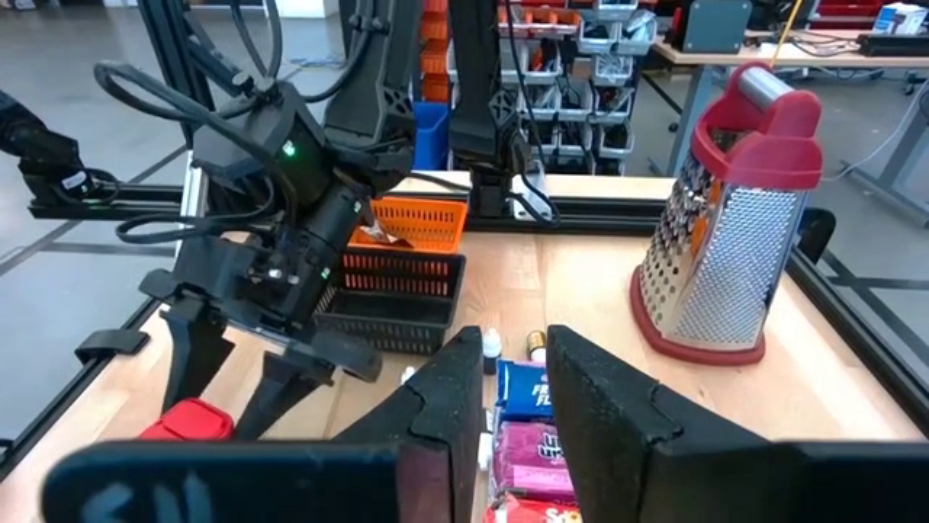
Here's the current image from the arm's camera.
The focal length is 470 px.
What is the depth gap between the gripper fingertips and the black basket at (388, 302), along the approach direction only, in inches?
Answer:
14.6 inches.
In the left-right direction, how far is the pink carton at (530, 469) from the fingers, in inches?
Answer:
Right: 0.8 inches.
Say the move that gets the fingers lined up with the blue carton at (524, 400). Give it in inches.
Answer:
Right: 0.9 inches, down: 4.2 inches.
Does the black basket appear on the left or right relative to the tool tip?
Answer:
Left.
How far past the fingertips, in the pointing direction, is the blue carton at (524, 400), in inches?
Answer:
4.8 inches.
Forward gap along the gripper's pointing direction between gripper tips and the pink carton at (530, 469), in inches?
Answer:
3.3 inches.
